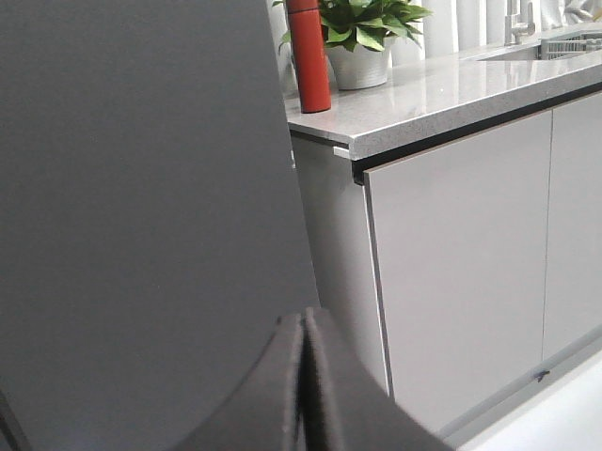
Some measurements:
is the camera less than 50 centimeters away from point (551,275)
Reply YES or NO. NO.
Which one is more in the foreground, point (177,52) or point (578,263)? Point (177,52).
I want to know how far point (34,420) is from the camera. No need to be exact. Approximately 57 centimeters.
